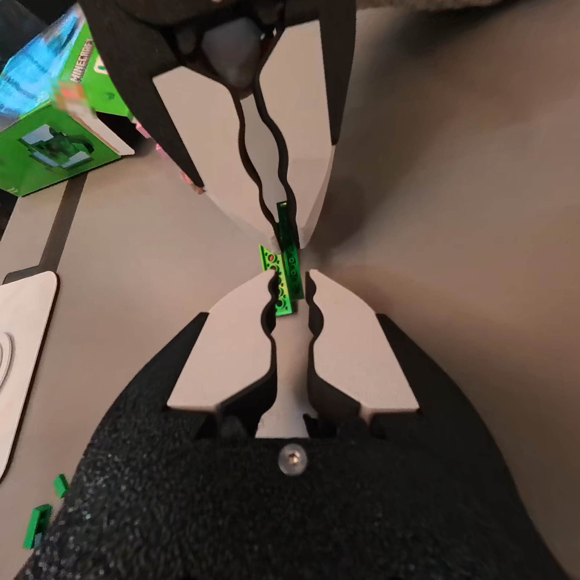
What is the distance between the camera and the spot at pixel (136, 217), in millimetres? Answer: 268 millimetres
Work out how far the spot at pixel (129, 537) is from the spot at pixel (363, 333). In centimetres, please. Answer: 7.4 centimetres
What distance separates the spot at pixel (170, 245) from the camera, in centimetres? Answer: 23.4 centimetres
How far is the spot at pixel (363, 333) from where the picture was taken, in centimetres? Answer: 8.6 centimetres
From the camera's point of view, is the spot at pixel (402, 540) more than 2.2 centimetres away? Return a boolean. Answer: True
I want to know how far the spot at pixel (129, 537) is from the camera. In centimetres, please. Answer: 4.0 centimetres
